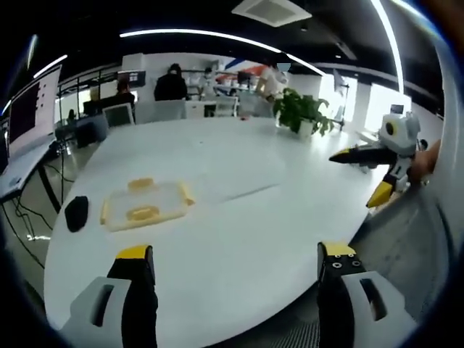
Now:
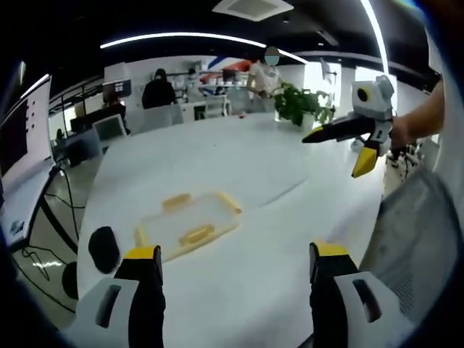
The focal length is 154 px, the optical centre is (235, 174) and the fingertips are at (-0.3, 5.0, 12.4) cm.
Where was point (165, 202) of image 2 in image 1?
[131, 183]
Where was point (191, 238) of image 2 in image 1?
[136, 215]
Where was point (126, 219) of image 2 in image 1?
[101, 193]
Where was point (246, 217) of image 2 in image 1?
[196, 208]
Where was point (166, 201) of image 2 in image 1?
[132, 182]
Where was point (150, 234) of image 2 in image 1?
[114, 209]
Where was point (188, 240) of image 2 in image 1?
[133, 216]
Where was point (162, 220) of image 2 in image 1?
[126, 199]
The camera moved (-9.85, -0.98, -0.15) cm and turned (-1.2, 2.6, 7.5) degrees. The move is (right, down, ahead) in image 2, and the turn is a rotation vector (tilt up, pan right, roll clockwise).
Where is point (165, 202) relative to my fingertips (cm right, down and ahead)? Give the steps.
Same point in image 1: (131, 183)
Lens distortion: too large to triangulate
Depth by eye ≈ 26.6 cm
Right of the camera ≈ -13.2 cm
Down from the camera ≈ 5.3 cm
From the fingertips = (right, down, depth) − fingertips = (-13.2, 5.3, 26.6) − (-0.3, 5.0, 12.4) = (-12.9, 0.3, 14.2) cm
Between the fingers? no
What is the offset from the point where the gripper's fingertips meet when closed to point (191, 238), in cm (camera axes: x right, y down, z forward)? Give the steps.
Same point in image 1: (136, 215)
Lens distortion: too large to triangulate
Depth by eye ≈ 20.6 cm
Right of the camera ≈ -6.5 cm
Down from the camera ≈ 9.5 cm
From the fingertips = (right, down, depth) − fingertips = (-6.5, 9.5, 20.6) − (-0.3, 5.0, 12.4) = (-6.2, 4.5, 8.2) cm
Between the fingers? no
